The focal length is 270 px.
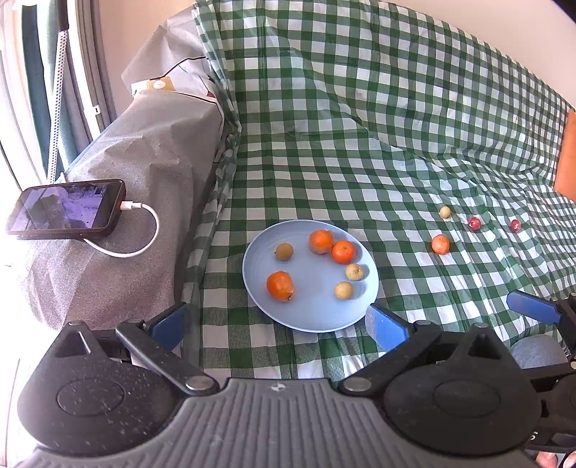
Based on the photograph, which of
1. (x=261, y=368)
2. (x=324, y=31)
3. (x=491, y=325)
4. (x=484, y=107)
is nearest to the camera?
(x=261, y=368)

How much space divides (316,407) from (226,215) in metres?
0.43

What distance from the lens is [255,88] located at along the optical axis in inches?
22.75

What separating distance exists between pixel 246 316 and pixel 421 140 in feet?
2.18

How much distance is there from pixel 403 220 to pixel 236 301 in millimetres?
354

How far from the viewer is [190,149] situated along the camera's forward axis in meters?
0.39

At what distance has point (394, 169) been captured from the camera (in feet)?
1.97

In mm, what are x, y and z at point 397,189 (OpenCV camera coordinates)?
(263, -113, 552)

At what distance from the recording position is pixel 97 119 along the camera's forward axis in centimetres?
58.5

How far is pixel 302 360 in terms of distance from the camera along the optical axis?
301 mm

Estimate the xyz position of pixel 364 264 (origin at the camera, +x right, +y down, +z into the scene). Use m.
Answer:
(0.129, 0.037, 0.395)

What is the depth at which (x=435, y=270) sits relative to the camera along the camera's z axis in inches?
16.11

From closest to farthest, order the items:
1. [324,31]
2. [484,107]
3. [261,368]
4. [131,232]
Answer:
[131,232] → [261,368] → [324,31] → [484,107]

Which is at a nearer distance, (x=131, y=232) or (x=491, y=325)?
(x=131, y=232)

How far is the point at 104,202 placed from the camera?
224 millimetres

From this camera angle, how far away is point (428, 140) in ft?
2.13

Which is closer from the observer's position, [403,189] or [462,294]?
[462,294]

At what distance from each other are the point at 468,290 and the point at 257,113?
601 mm

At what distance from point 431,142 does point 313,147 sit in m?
0.36

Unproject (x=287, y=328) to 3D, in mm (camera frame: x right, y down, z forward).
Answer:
(9, 113, 328)

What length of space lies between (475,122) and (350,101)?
1.405ft

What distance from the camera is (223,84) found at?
1.759ft
